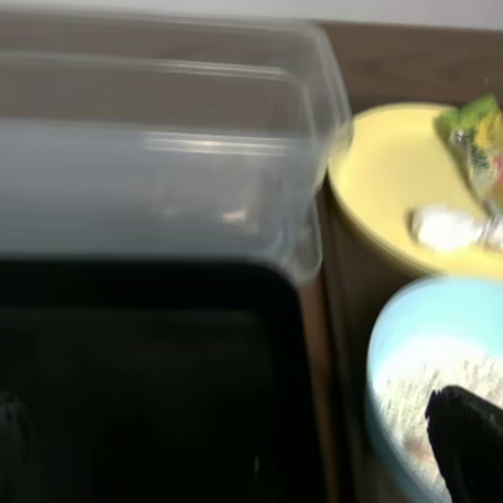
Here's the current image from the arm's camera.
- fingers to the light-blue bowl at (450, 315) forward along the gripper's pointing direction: 13.5 centimetres
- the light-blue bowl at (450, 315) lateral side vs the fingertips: Right
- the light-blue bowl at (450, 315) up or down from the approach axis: Down
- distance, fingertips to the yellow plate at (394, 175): 29.8 centimetres
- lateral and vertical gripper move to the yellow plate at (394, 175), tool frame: 13.0 centimetres to the right; 2.8 centimetres down
